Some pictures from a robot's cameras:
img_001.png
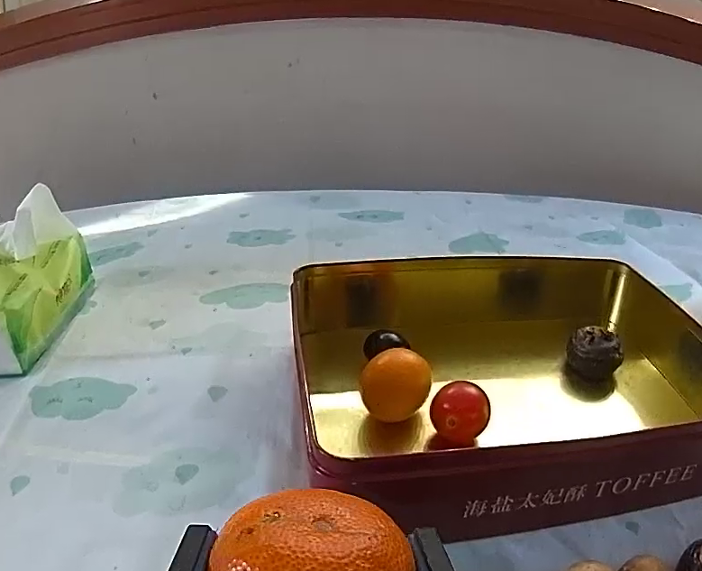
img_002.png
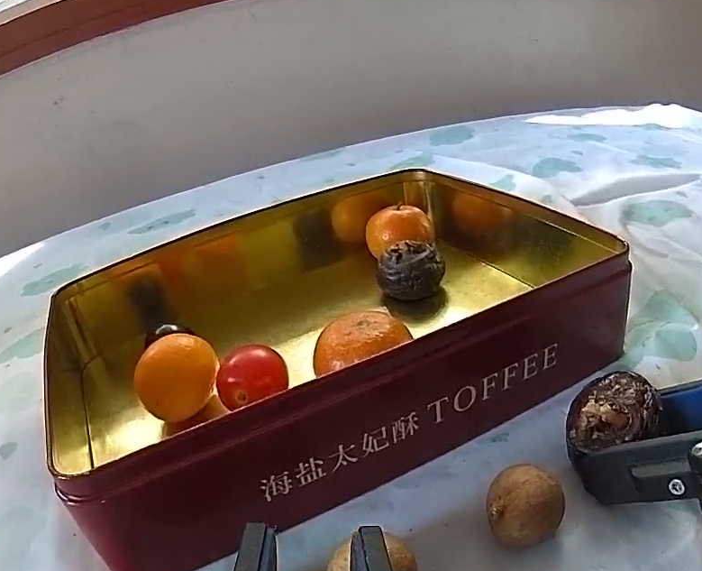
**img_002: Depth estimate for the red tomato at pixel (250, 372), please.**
Approximately 8.5 inches

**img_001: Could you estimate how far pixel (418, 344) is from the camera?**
Approximately 13.7 inches

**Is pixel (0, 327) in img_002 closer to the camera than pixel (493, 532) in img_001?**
No

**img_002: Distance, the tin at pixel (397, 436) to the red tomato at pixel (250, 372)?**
Approximately 2.7 inches

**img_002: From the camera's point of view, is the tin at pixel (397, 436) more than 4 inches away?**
Yes

